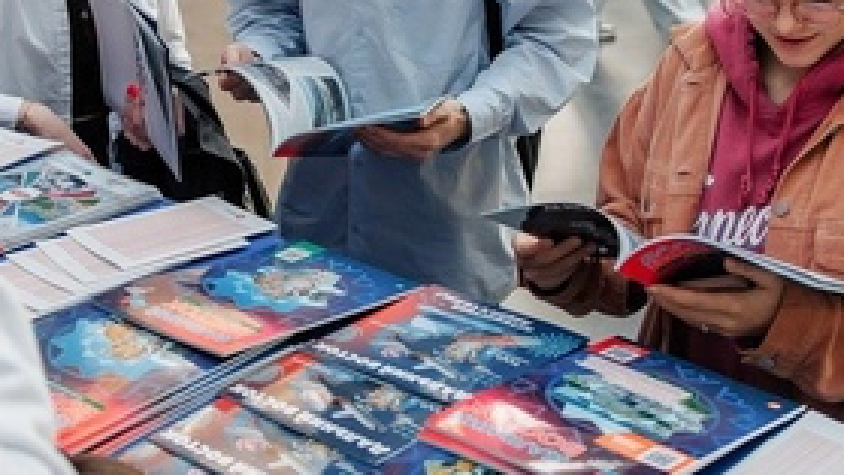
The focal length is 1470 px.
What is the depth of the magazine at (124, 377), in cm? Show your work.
Edges: (60, 444), (209, 361)
Actual size ≈ 20.7 cm
Apparent size = √((209 − 60)² + (444 − 361)²) = 171 px
Distance = focal length × actual size / apparent size = 1470 × 20.7 / 171 = 177.9 cm
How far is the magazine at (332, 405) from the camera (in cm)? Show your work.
Edges: (243, 372), (417, 437)
Actual size ≈ 21.6 cm
Apparent size = √((417 − 243)² + (437 − 372)²) = 186 px
Distance = focal length × actual size / apparent size = 1470 × 21.6 / 186 = 170.7 cm
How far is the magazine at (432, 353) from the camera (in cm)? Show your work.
Edges: (312, 348), (585, 341)
Actual size ≈ 34.7 cm
Apparent size = √((585 − 312)² + (348 − 341)²) = 273 px
Distance = focal length × actual size / apparent size = 1470 × 34.7 / 273 = 186.8 cm
